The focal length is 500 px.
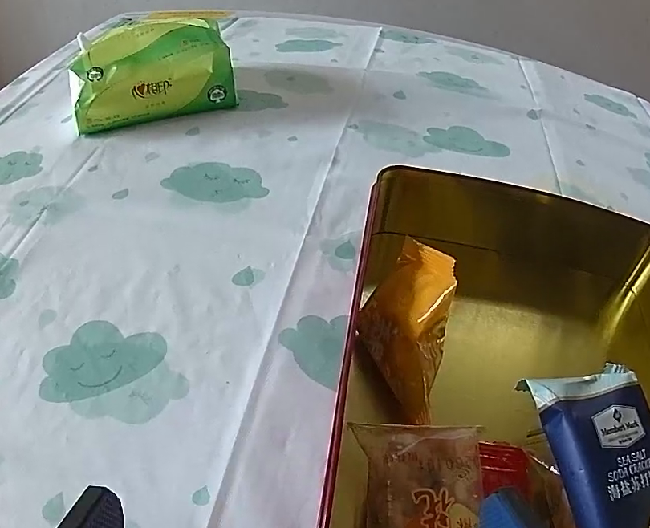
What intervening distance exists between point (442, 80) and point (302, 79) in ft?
0.45

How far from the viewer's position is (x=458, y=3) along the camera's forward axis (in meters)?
1.06

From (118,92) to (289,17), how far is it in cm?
31.5

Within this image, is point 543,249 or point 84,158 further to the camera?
point 84,158

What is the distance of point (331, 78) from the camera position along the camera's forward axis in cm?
44.1

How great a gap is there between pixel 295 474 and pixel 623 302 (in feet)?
0.72

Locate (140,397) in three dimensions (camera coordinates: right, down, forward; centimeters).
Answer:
(-8.3, 5.8, 20.7)

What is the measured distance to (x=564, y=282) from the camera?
10.66 inches

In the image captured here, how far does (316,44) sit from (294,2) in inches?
31.32

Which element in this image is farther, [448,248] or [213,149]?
[213,149]

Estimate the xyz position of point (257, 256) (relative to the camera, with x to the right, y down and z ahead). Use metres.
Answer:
(-0.037, -0.005, 0.271)

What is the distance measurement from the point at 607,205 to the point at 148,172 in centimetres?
33.7

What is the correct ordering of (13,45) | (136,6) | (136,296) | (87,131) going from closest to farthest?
(136,296)
(87,131)
(136,6)
(13,45)

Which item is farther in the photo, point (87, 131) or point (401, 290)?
point (87, 131)

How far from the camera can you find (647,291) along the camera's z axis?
0.25m

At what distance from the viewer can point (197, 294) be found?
0.822 ft

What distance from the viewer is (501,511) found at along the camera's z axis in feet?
0.31

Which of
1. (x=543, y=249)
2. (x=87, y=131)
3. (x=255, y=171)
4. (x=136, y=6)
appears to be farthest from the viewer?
(x=136, y=6)

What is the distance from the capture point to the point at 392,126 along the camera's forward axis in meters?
0.38

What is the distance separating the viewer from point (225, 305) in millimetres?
246

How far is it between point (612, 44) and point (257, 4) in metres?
0.90

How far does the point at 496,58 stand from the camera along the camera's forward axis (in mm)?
525

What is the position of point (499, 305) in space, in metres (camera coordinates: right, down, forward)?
(0.094, 0.020, 0.255)
